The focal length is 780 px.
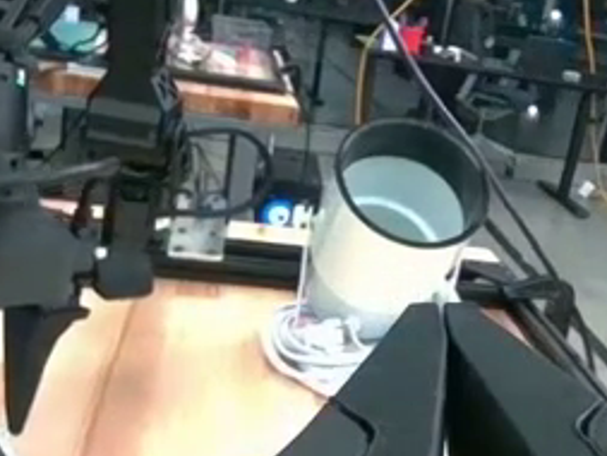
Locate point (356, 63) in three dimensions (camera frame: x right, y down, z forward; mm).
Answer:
(339, -1029, 4860)

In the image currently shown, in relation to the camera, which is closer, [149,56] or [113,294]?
[113,294]

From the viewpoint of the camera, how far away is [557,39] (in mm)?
4816

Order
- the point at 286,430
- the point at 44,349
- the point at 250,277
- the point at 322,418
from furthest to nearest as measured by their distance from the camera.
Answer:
the point at 250,277
the point at 286,430
the point at 44,349
the point at 322,418

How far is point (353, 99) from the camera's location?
487.4 centimetres

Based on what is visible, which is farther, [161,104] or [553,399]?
[161,104]

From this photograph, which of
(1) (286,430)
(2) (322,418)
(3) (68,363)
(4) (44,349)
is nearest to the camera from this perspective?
(2) (322,418)

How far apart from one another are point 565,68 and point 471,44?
2.034ft

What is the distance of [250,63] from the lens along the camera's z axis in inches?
81.25

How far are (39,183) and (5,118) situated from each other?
0.038 metres

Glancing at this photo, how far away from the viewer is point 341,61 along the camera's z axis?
191.41 inches

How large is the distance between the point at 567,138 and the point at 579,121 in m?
0.145

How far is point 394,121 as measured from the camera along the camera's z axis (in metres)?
0.557

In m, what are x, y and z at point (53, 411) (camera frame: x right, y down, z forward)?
(-0.154, 0.114, 0.506)

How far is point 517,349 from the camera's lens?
0.085 m

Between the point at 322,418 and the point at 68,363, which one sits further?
the point at 68,363

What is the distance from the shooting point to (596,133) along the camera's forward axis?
4.992 metres

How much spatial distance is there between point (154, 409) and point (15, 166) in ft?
0.648

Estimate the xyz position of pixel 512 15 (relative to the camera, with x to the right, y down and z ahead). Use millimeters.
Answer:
(1329, -1350, 4816)

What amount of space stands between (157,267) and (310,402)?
0.239m

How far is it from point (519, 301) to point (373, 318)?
24.1 centimetres

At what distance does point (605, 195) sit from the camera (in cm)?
506.2

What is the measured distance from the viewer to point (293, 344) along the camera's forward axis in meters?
0.591
